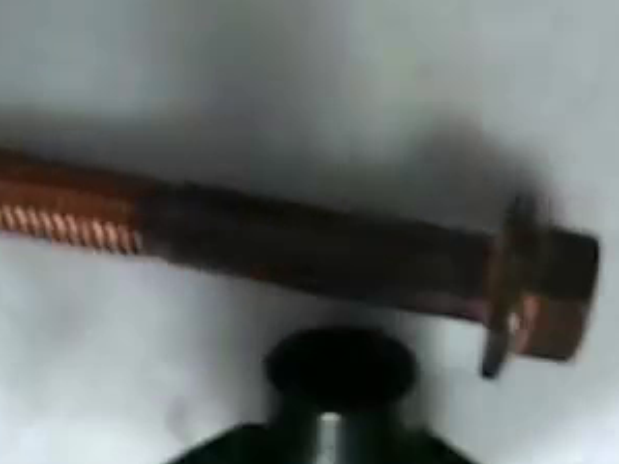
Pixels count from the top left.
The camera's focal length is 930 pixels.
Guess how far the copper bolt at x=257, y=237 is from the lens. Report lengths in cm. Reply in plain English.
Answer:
The z-distance from the camera to the copper bolt at x=257, y=237 is 9.3 cm.
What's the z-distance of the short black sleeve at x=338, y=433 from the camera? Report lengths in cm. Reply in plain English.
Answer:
The z-distance from the camera to the short black sleeve at x=338, y=433 is 10.1 cm.
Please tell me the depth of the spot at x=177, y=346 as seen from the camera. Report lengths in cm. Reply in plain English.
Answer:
The camera sees the spot at x=177, y=346 at a depth of 11.3 cm.
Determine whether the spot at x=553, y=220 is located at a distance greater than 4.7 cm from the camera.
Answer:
yes
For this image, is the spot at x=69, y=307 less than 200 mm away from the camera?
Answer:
yes
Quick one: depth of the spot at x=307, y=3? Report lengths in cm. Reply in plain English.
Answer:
In camera coordinates, the spot at x=307, y=3 has a depth of 9.4 cm.
